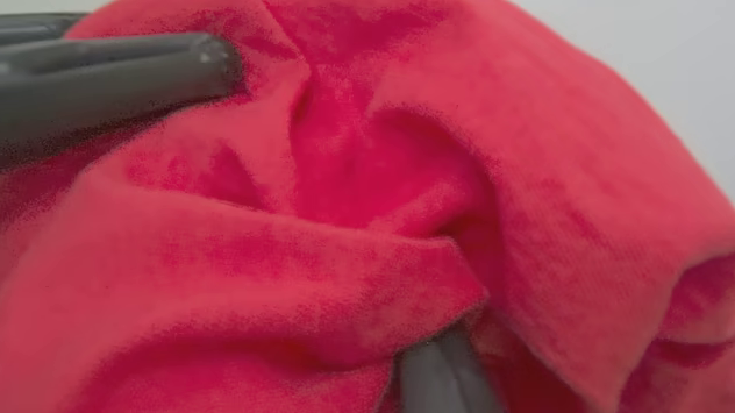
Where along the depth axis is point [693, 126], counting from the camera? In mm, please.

526 mm

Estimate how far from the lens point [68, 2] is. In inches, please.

24.8 in

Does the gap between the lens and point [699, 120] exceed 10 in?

yep

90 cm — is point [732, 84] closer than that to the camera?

yep

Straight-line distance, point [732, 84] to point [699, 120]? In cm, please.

4.3 cm

